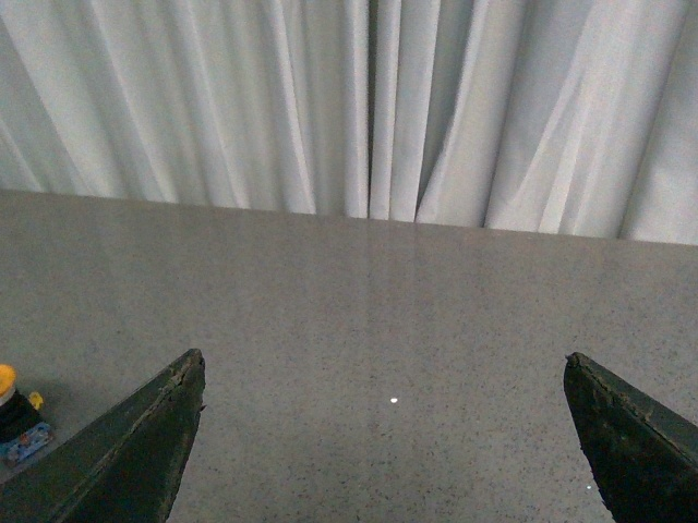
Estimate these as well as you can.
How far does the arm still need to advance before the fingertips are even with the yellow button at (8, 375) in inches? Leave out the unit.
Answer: 6.5
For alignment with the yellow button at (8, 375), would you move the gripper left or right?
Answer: left
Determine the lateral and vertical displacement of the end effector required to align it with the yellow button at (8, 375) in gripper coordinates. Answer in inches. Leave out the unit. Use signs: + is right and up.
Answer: (-10.6, -6.5)
